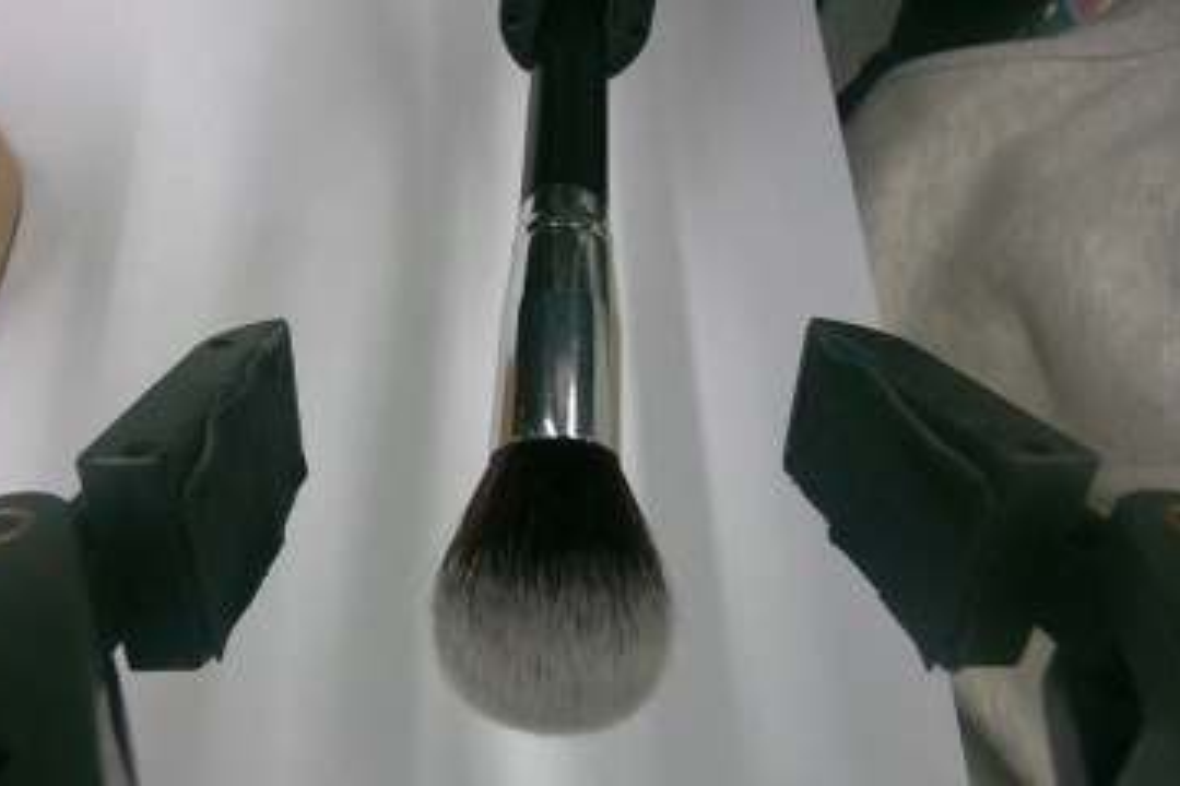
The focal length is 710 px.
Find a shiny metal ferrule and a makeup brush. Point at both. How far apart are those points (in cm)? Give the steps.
Shiny metal ferrule: at (558, 345), depth ≈ 10.4 cm
Makeup brush: at (549, 597), depth ≈ 8.5 cm
Gap across the image ≈ 3.1 cm
Depth gap = 10.4 − 8.5 = 1.9 cm
Distance = √(gap across the image² + depth gap²) = √(3.1² + 1.9²) = 3.6 cm
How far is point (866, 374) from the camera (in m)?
0.09
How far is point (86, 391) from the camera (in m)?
0.21
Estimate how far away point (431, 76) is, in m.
0.26
